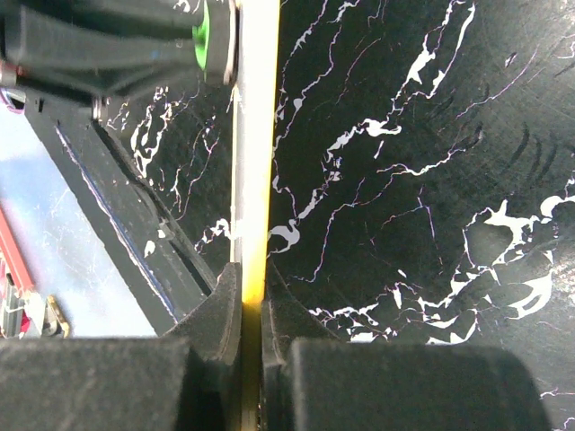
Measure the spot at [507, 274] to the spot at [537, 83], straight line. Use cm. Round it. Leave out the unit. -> 9
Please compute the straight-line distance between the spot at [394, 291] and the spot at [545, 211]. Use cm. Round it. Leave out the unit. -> 9
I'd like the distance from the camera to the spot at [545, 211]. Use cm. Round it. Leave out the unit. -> 19
